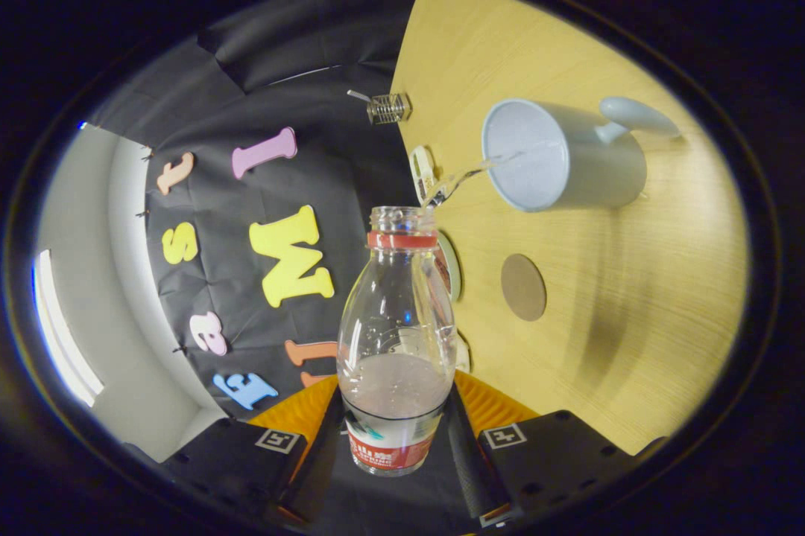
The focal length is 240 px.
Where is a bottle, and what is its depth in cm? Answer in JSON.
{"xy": [399, 330], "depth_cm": 9.2}
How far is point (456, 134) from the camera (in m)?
0.334
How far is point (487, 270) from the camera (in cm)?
40.1
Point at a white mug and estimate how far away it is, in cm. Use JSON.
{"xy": [567, 158], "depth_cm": 8.0}
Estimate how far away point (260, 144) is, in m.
0.721
